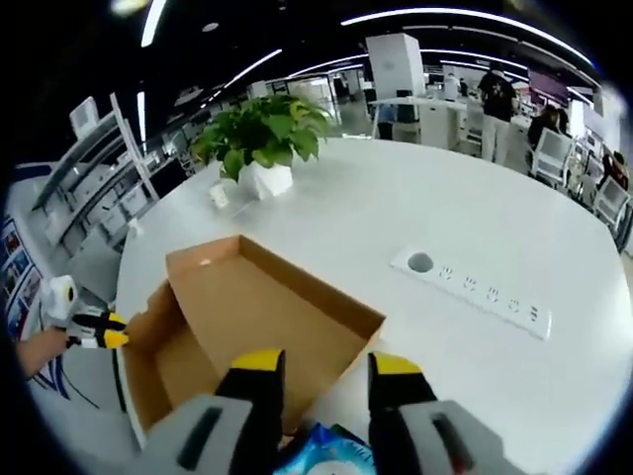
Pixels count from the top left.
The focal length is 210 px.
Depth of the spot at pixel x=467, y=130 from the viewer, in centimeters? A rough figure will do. 188 centimeters.
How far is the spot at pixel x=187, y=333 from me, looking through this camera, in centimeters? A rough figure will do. Approximately 29 centimeters.
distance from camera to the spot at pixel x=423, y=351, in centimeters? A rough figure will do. It's about 21 centimeters away.
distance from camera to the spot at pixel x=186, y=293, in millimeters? The depth is 244 millimeters.
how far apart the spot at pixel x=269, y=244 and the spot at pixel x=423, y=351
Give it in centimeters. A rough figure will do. ~34 centimeters
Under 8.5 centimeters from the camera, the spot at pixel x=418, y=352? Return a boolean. False
